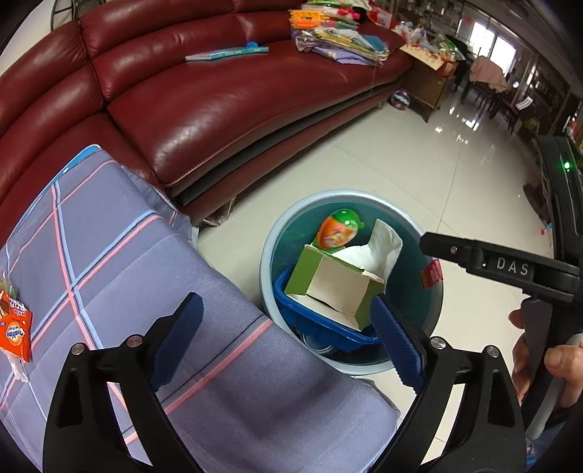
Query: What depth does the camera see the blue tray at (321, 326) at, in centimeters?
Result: 23.0 centimeters
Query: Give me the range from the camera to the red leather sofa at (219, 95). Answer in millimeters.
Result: 456 millimeters
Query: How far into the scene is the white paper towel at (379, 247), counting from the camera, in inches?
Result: 12.4 inches
